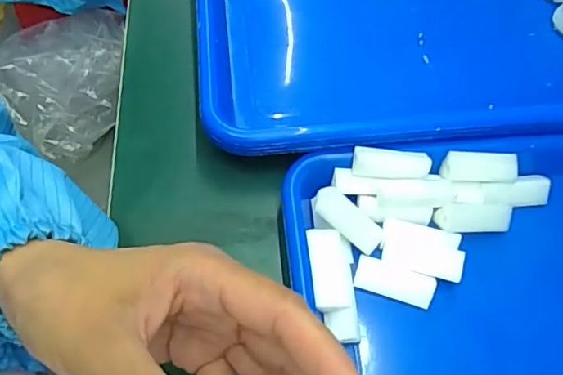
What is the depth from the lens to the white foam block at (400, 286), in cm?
31.0
